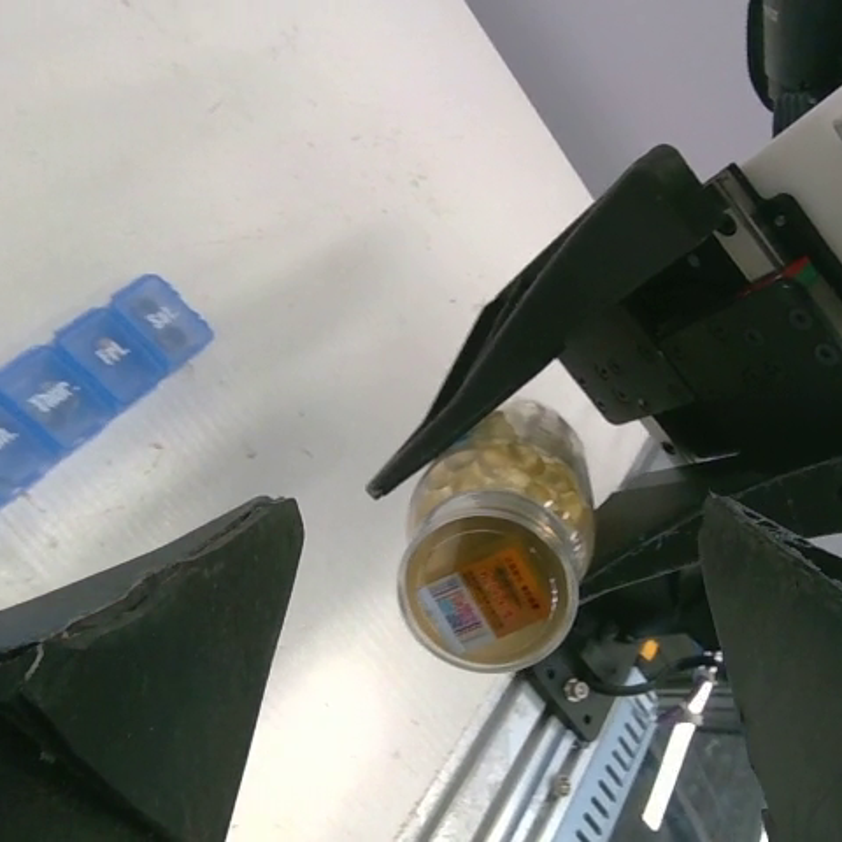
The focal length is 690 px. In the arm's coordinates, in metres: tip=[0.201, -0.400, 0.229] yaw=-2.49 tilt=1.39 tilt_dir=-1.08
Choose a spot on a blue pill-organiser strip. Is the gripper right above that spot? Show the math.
Blue pill-organiser strip: at (0, 434)
Spot straight below the gripper: (495, 511)
Offset right in the image: about -0.086 m
Offset up in the image: about 0.057 m
Image right, in the arm's axes = (cos(yaw), sin(yaw)) = (cos(-2.49), sin(-2.49)) = (-0.795, -0.606)
Image up, in the arm's axes = (-sin(yaw), cos(yaw)) = (0.606, -0.795)
Move = offset right * image right + offset up * image up = -0.086 * (-0.795, -0.606) + 0.057 * (0.606, -0.795) = (0.103, 0.007) m
New position = tip + move = (0.201, -0.400) + (0.103, 0.007) = (0.304, -0.393) m
Length of the move = sqrt(0.103^2 + 0.007^2) = 0.103 m
Lined up (within 0.02 m)? 0.103 >= 0.02, so no
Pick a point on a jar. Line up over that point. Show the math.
Jar: at (497, 560)
Spot straight below the gripper: (495, 511)
Offset right in the image: about 0.001 m
Offset up in the image: about -0.010 m
Image right, in the arm's axes = (cos(yaw), sin(yaw)) = (cos(-2.49), sin(-2.49)) = (-0.795, -0.606)
Image up, in the arm's axes = (-sin(yaw), cos(yaw)) = (0.606, -0.795)
Move = offset right * image right + offset up * image up = 0.001 * (-0.795, -0.606) + (-0.010) * (0.606, -0.795) = (-0.007, 0.007) m
New position = tip + move = (0.201, -0.400) + (-0.007, 0.007) = (0.194, -0.393) m
Length of the move = sqrt((-0.007)^2 + 0.007^2) = 0.010 m
Lined up before moving (within 0.02 m)? 0.010 < 0.02, so yes
